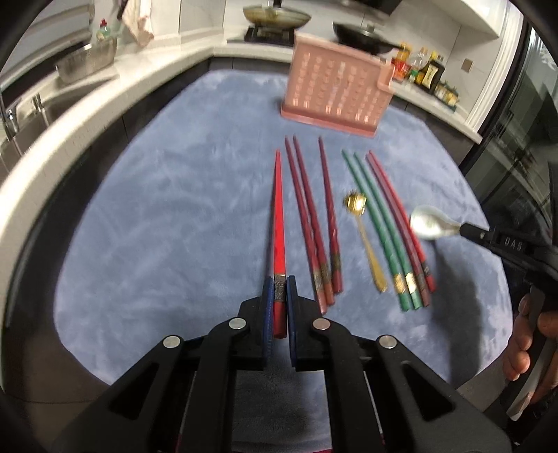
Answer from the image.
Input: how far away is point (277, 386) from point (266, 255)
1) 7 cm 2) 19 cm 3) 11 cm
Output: 3) 11 cm
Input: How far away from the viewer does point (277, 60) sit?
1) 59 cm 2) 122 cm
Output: 1) 59 cm
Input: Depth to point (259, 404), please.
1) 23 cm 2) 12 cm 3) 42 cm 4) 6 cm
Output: 2) 12 cm
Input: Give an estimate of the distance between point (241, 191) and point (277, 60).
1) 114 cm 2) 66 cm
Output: 2) 66 cm
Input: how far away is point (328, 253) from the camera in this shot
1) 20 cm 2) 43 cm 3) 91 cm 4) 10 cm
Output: 1) 20 cm
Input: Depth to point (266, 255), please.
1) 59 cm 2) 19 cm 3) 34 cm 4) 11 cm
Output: 2) 19 cm
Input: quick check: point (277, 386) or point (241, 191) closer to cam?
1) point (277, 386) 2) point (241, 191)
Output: 1) point (277, 386)
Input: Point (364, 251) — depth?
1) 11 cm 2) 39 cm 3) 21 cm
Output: 3) 21 cm
